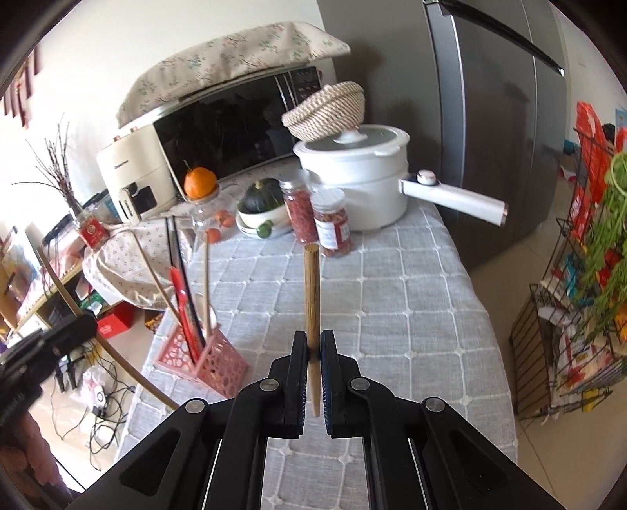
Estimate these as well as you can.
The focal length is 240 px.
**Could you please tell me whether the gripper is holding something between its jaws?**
Yes, it is.

**the red spoon at <180, 292> further than 14cm from cam**
Yes

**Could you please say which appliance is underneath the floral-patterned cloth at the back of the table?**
Microwave

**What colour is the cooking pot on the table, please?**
The cooking pot is white.

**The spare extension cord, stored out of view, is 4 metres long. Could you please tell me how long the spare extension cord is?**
The spare extension cord is 4 metres long.

**Where along the depth axis is the pink perforated utensil basket at <213, 362>, counting from the camera? Round it.**
26cm

